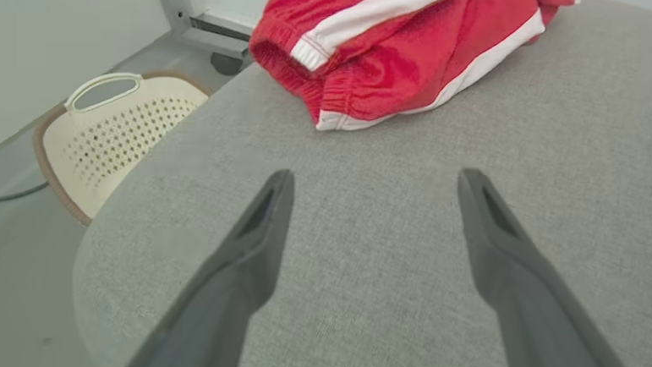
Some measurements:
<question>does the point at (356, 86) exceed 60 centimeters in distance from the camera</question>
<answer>no</answer>
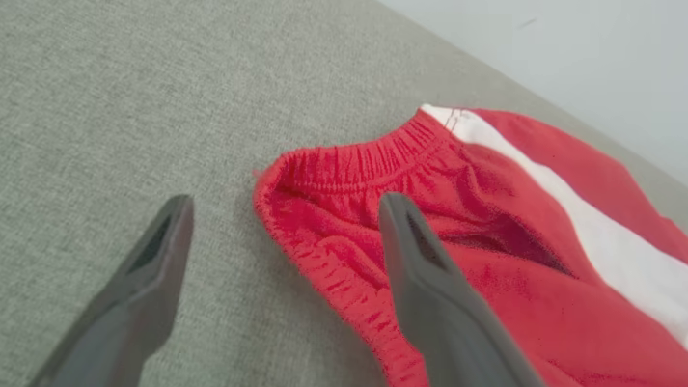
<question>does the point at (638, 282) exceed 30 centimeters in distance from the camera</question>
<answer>no</answer>
